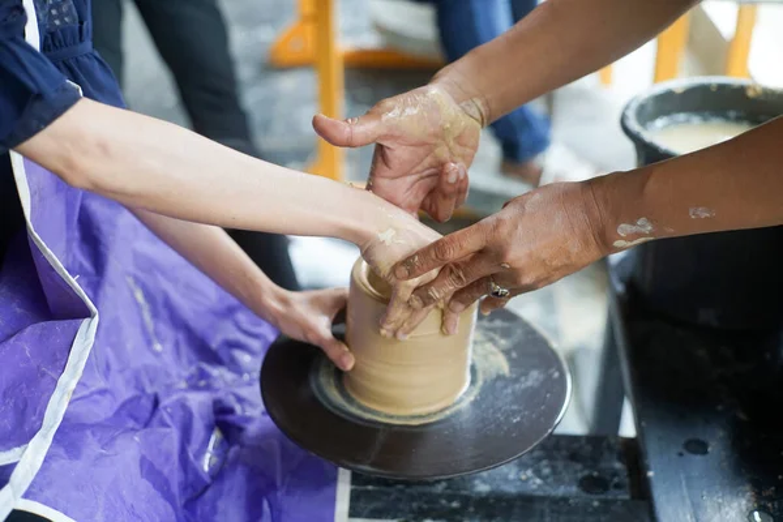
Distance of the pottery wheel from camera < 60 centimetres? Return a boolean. false
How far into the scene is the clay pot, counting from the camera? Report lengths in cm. around 109.0 centimetres
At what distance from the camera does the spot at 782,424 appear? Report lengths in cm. around 112.5 centimetres
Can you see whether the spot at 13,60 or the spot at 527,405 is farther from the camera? the spot at 527,405
